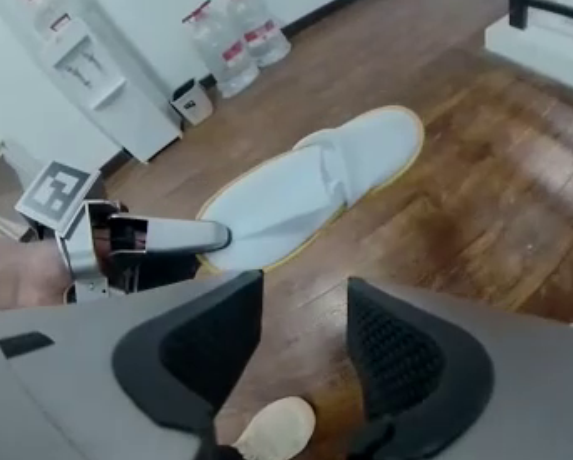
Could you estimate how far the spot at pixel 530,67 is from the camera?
513 millimetres.

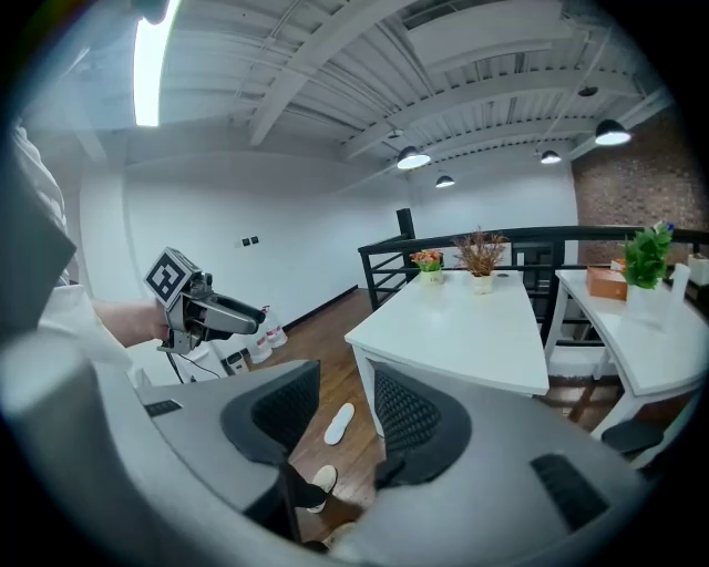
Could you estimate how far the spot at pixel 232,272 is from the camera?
1904 millimetres.

